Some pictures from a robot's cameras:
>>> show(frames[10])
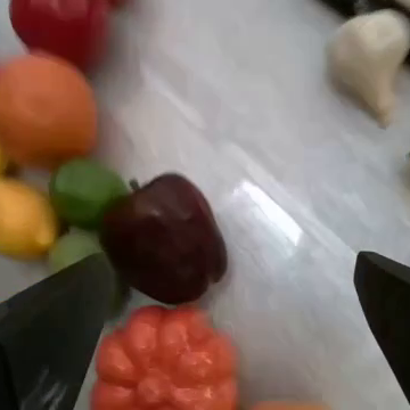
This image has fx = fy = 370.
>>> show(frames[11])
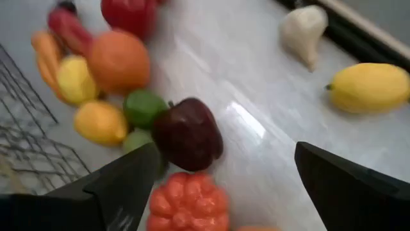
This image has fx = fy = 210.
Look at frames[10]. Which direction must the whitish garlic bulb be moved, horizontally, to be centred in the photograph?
Left.
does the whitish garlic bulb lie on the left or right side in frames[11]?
Right.
